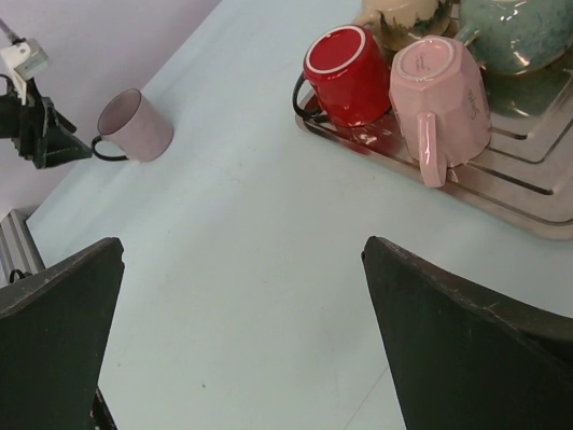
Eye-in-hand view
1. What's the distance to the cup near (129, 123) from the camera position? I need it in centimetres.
62.6 centimetres.
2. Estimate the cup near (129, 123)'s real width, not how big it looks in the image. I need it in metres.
0.112 metres.
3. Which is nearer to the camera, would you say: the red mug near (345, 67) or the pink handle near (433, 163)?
The pink handle.
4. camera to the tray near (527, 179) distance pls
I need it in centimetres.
37.6 centimetres.
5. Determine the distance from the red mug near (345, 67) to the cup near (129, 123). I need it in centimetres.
33.3 centimetres.
